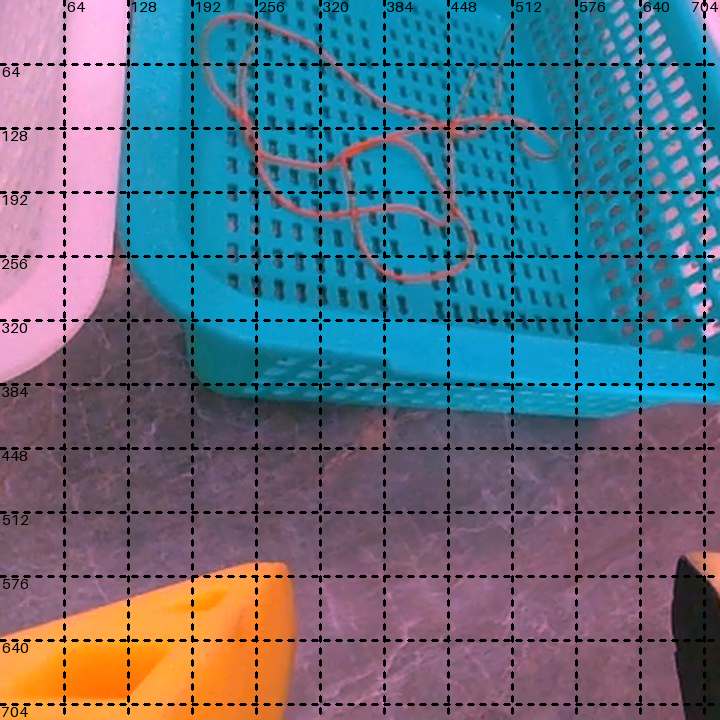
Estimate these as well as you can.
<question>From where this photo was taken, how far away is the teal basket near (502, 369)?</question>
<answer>Estimated at 200 millimetres.</answer>
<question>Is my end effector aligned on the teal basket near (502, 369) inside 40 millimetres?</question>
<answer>Yep</answer>
